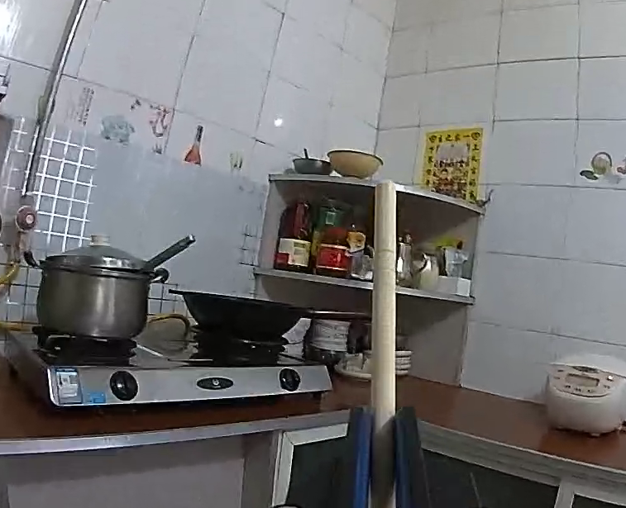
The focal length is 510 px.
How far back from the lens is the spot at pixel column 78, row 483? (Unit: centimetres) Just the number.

76.3

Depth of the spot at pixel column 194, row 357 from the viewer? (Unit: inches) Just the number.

42.8

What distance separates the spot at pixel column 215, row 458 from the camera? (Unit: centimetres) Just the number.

98.8

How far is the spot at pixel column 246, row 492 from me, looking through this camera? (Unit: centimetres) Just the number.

104.8

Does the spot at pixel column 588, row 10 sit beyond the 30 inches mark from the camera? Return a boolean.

true

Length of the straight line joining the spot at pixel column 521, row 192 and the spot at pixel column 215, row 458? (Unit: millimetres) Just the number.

1298

